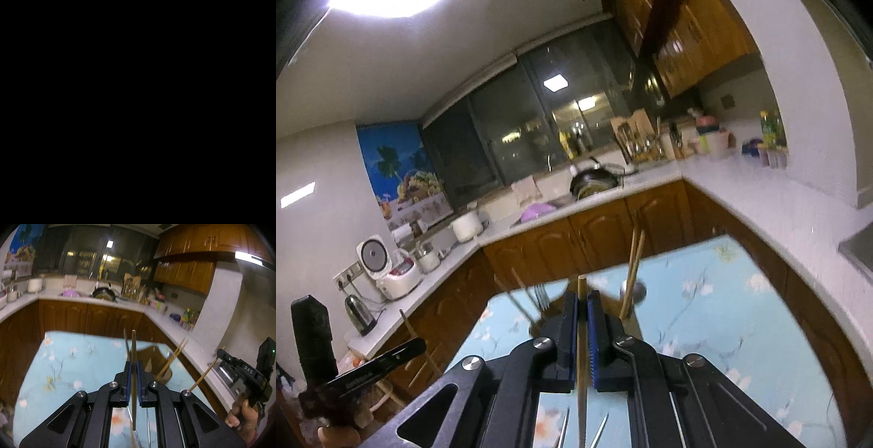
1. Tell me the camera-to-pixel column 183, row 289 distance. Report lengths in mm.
Pixel column 183, row 289 sits about 1390 millimetres away.
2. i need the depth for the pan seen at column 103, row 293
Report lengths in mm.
1217 millimetres or so.
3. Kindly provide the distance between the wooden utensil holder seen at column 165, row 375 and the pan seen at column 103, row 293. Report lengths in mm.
My estimate is 1210 millimetres.
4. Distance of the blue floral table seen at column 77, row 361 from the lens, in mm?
That's 397 millimetres.
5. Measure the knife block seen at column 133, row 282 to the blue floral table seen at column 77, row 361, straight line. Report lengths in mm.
About 1431 millimetres, straight-line.
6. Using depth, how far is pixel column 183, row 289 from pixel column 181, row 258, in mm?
501 millimetres or so.
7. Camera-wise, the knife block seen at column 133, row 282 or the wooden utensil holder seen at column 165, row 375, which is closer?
The wooden utensil holder is closer.
